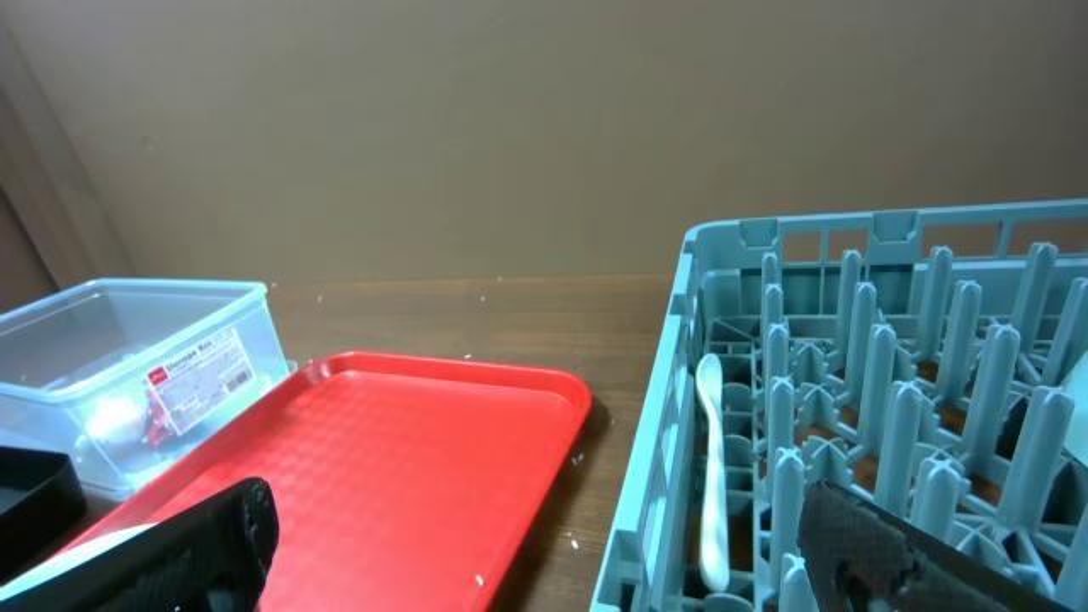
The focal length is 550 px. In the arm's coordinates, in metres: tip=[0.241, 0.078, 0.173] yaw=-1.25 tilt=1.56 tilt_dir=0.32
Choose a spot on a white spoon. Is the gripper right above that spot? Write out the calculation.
White spoon: at (711, 468)
Where the gripper would land: below the image
Error right in the image ≈ 0.066 m
Error up in the image ≈ 0.154 m
Image right, in the arm's axes = (cos(yaw), sin(yaw)) = (cos(-1.25), sin(-1.25)) = (0.315, -0.949)
Image up, in the arm's axes = (-sin(yaw), cos(yaw)) = (0.949, 0.315)
Move = error right × image right + error up × image up = 0.066 × (0.315, -0.949) + 0.154 × (0.949, 0.315) = (0.167, -0.014) m
Target = tip + move = (0.241, 0.078) + (0.167, -0.014) = (0.408, 0.064) m
Length of the move = √(0.167² + (-0.014)²) = 0.168 m
Lined up (within 0.02 m)? 0.168 ≥ 0.02, so no
